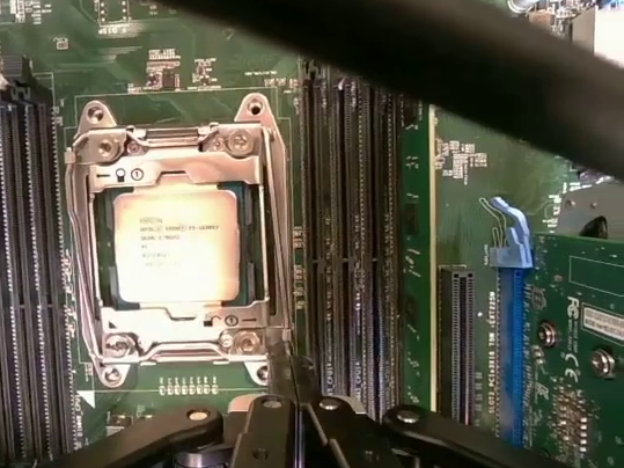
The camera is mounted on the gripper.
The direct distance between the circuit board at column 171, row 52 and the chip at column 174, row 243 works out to 2.6 inches.
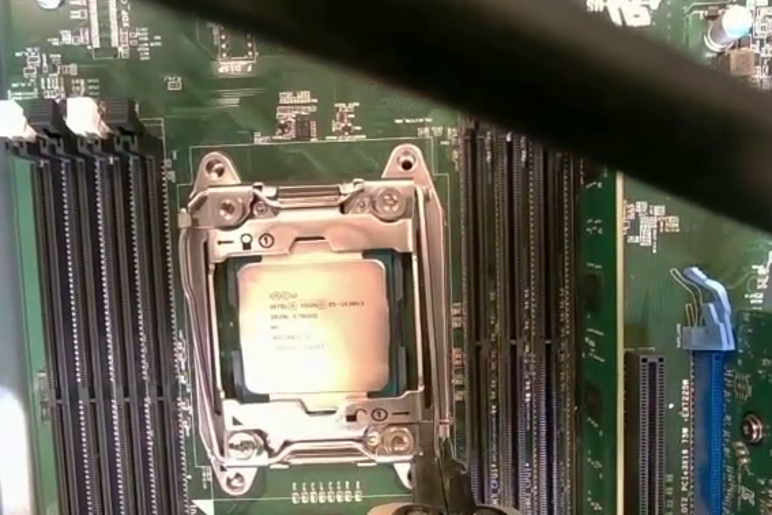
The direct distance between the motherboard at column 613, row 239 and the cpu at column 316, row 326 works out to 3.2 inches.
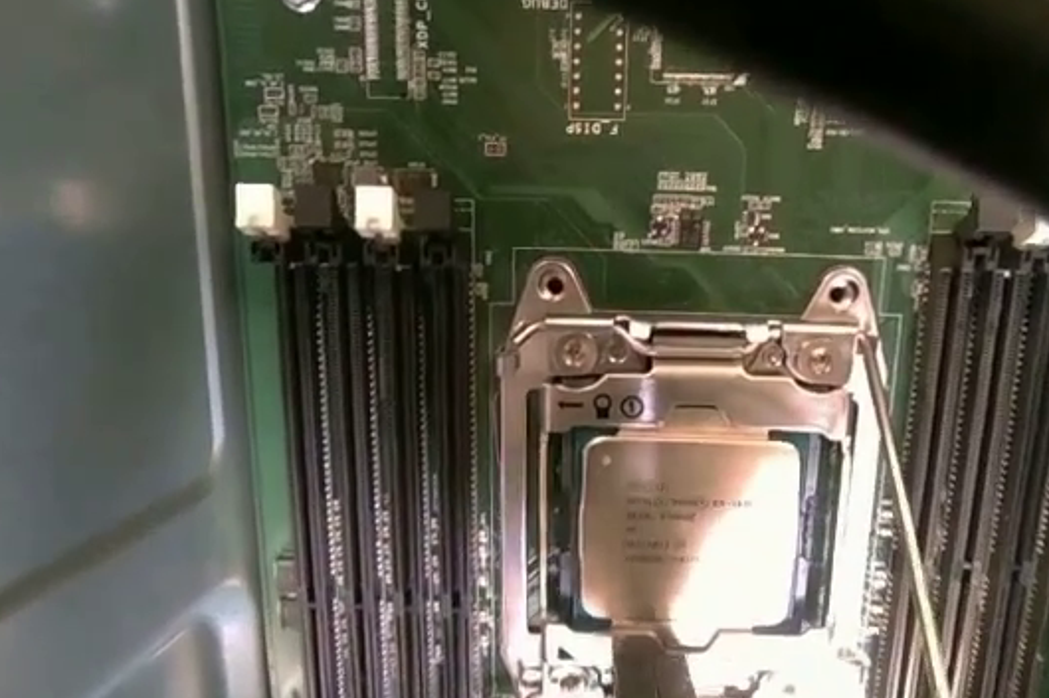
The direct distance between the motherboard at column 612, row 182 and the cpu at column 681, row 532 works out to 2.7 inches.
